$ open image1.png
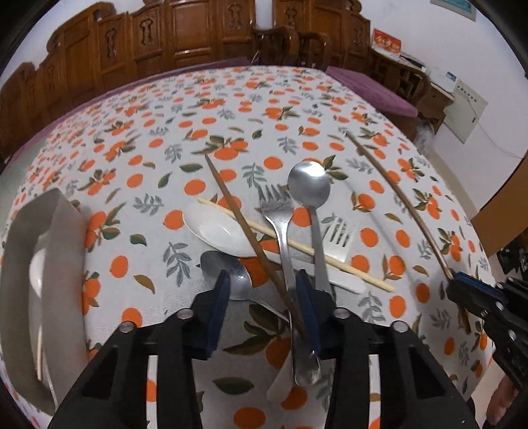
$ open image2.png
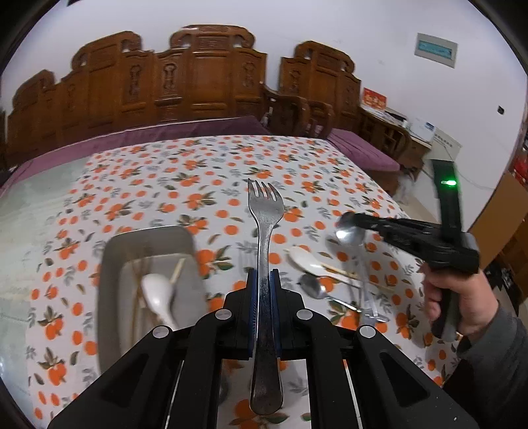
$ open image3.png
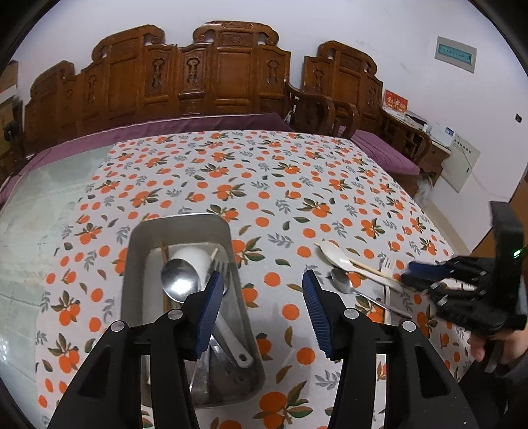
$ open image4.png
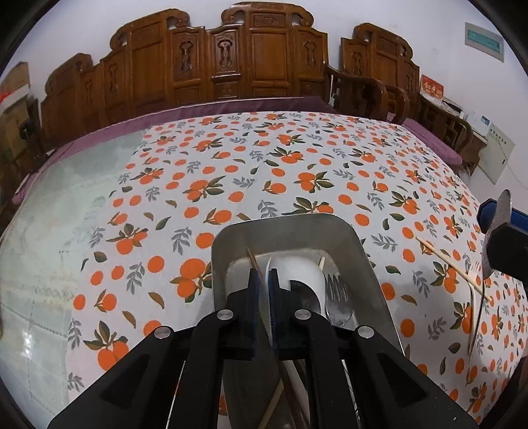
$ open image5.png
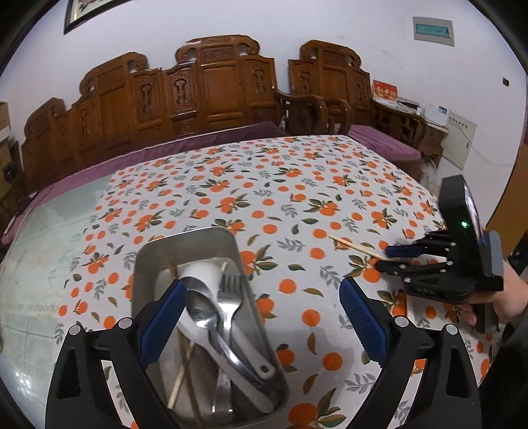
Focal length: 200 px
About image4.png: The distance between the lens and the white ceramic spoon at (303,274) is 16.3cm.
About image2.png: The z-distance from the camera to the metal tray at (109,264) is 19.6cm.
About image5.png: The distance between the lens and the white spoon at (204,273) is 22.2cm.
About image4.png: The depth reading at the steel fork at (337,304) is 16.5cm.
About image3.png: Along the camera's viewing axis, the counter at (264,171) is 43.1cm out.
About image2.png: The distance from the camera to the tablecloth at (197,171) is 42.7cm.
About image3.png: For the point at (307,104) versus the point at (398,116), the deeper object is the point at (398,116).
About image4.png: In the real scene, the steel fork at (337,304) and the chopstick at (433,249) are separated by 18.3cm, point to point.
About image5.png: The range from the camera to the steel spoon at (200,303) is 18.7cm.
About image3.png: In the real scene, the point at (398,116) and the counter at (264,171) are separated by 161.8cm, point to point.
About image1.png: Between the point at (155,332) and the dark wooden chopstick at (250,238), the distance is 10.4cm.
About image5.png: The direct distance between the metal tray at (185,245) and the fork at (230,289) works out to 7.9cm.
